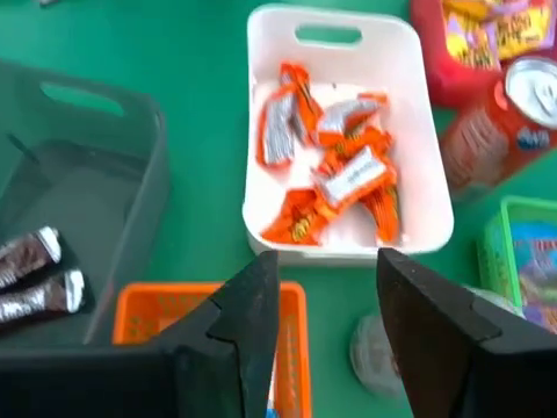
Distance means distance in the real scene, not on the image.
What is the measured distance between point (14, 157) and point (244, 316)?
12.47 inches

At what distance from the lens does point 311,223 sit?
11.33 inches

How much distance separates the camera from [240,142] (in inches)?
13.30

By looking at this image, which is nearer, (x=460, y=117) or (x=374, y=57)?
(x=460, y=117)

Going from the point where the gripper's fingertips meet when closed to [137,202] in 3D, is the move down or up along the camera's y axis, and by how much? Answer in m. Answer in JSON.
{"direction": "up", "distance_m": 0.022}

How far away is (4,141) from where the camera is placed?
286 mm

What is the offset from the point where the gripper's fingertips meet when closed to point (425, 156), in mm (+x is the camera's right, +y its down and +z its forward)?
(96, -57, 166)

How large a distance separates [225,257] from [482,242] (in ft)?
0.704

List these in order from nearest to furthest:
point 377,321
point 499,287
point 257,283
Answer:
1. point 257,283
2. point 377,321
3. point 499,287

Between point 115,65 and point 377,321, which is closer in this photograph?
point 377,321

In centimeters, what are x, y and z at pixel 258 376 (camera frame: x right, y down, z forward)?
(-0.4, 3.4, 7.6)

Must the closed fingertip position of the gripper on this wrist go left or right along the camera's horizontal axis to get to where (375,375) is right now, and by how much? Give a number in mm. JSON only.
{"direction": "right", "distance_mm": 46}

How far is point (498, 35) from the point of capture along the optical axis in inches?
15.14

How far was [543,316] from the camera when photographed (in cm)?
26.5

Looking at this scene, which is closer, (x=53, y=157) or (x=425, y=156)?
(x=425, y=156)

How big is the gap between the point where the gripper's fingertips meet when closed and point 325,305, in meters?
0.195

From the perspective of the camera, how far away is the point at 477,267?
31.7 cm

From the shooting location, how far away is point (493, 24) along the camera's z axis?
15.31 inches

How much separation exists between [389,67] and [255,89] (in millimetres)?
121

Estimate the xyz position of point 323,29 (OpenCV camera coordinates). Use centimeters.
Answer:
(4.3, -17.1, 35.5)

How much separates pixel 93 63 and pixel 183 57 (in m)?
0.082

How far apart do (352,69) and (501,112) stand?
0.147 metres

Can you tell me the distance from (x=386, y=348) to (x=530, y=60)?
21.2 cm

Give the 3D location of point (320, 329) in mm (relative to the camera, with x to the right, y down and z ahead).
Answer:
(33, 92, 287)

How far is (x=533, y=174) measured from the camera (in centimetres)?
36.2

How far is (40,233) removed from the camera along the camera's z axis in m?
0.270

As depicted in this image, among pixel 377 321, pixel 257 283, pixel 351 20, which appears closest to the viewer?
pixel 257 283
